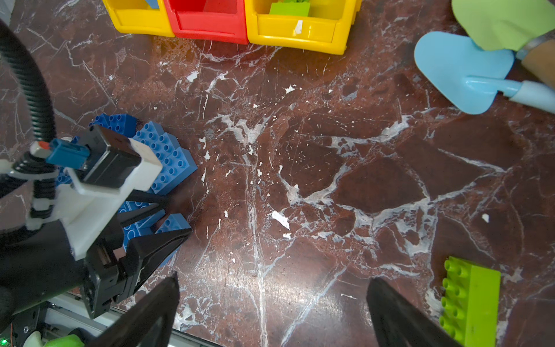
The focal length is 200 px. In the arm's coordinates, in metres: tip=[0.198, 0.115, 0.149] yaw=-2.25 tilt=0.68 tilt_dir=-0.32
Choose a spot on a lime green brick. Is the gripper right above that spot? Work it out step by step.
Lime green brick: pixel (470, 302)
Spot straight below the gripper: (302, 240)
Gap right in the image ≈ 0.138 m
Gap up in the image ≈ -0.037 m
Image right, in the arm's axes = (cos(yaw), sin(yaw)) = (cos(-2.25), sin(-2.25)) = (-0.628, -0.778)
Image up, in the arm's axes = (-sin(yaw), cos(yaw)) = (0.778, -0.628)
Move = gap right × image right + gap up × image up = 0.138 × (-0.628, -0.778) + (-0.037) × (0.778, -0.628) = (-0.115, -0.084) m
New position = tip + move = (0.198, 0.115) + (-0.115, -0.084) = (0.083, 0.031) m
Length of the move = √((-0.115)² + (-0.084)²) = 0.142 m
Lined up (within 0.02 m)? 0.142 ≥ 0.02, so no
